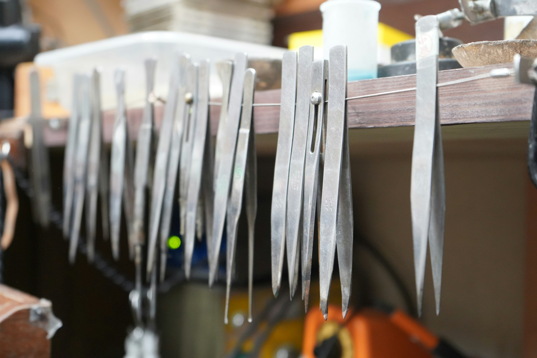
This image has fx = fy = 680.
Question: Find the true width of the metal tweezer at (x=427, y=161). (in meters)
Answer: 0.015 m.

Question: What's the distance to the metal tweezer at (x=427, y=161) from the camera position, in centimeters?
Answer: 34.2 cm.

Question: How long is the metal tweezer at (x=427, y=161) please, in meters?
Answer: 0.151 m.

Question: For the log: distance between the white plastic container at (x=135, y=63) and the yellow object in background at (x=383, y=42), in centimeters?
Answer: 20.0 cm.

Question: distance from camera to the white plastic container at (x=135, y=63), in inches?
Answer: 21.7 in.

